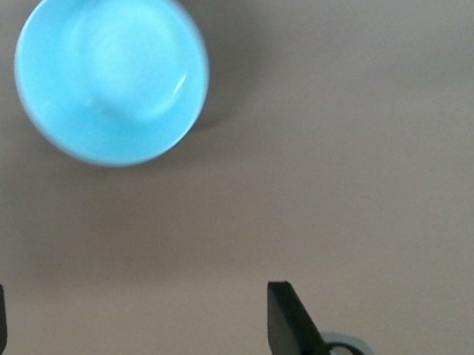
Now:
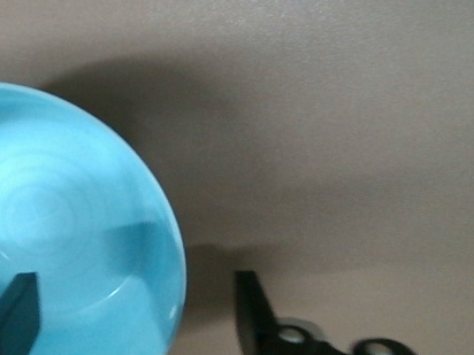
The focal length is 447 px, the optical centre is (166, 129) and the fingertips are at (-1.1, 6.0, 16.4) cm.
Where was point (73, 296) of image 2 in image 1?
[144, 105]
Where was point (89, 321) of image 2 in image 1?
[157, 118]
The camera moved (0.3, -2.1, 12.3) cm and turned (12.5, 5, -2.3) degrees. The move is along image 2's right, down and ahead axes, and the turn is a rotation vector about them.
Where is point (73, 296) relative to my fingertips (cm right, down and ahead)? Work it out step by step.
Match in image 1: (144, 105)
Lens distortion: small
With the camera's turn undone = (144, 105) rotated by (-12.5, -5, 2.3) degrees = (103, 202)
Parallax in y = 202 - 296 = -94 px
Pixels from centre = 202 - 129 = 73 px
Depth = (focal length * move down - pixels from centre * move ahead) / parallax = (447 * (-2.1) - 73 * 12.3) / (-94) = (-938.7 - 897.9) / (-94) = -1836.6 / (-94) = 19.5 cm
Right of the camera = (x - centre x) * depth / focal length = (73 - 166) * 19.5 / 447 = -4.1 cm
Down from the camera = (y - centre y) * depth / focal length = (296 - 129) * 19.5 / 447 = 7.3 cm
From the fingertips = (right, down, depth) - fingertips = (-4.1, 7.3, 19.5) - (-1.1, 6.0, 16.4) = (-3.0, 1.3, 3.1) cm
Between the fingers? no
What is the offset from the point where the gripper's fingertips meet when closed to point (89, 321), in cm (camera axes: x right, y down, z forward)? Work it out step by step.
Match in image 1: (157, 118)
Lens distortion: small
With the camera's turn undone = (157, 118) rotated by (-12.5, -5, 2.3) degrees = (116, 216)
Parallax in y = 216 - 321 = -105 px
Pixels from centre = 216 - 129 = 87 px
Depth = (focal length * move down - pixels from centre * move ahead) / parallax = (447 * (-2.1) - 87 * 12.3) / (-105) = (-938.7 - 1070.1) / (-105) = -2008.8 / (-105) = 19.1 cm
Right of the camera = (x - centre x) * depth / focal length = (89 - 166) * 19.1 / 447 = -3.3 cm
Down from the camera = (y - centre y) * depth / focal length = (321 - 129) * 19.1 / 447 = 8.2 cm
From the fingertips = (right, down, depth) - fingertips = (-3.3, 8.2, 19.1) - (-1.1, 6.0, 16.4) = (-2.2, 2.2, 2.7) cm
Between the fingers? no
